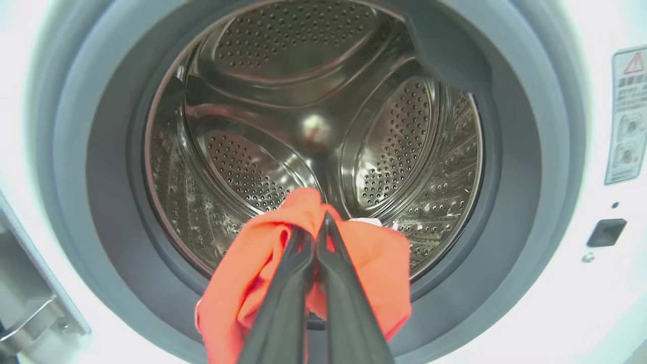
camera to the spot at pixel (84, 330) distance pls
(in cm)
Looks like 20.6cm.
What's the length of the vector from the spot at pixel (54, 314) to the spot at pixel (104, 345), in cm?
It comes to 5.1cm.
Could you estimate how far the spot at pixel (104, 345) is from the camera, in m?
I'd say 0.216m.
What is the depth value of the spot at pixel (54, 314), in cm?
Somewhere near 19.3cm.
